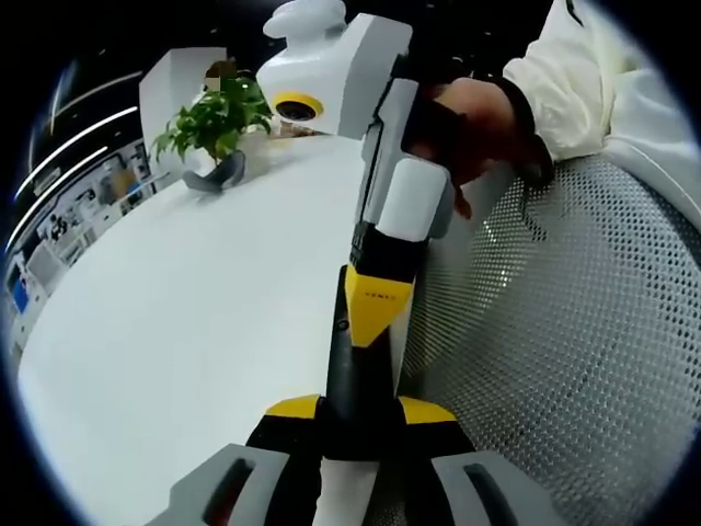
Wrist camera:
What depth would a depth sensor at the camera report for the surface at (174, 250)?
26.4 cm.
What distance is the remote near (353, 384) from the camera at?
10.8 cm.
What's the 3D distance the plant near (219, 121) to the table near (197, 329)?
52.8 cm.
What depth does the camera see the surface at (188, 160) at?
47.1 cm.
How far into the scene is the table near (197, 329), counting from the camera?
16.0 cm.
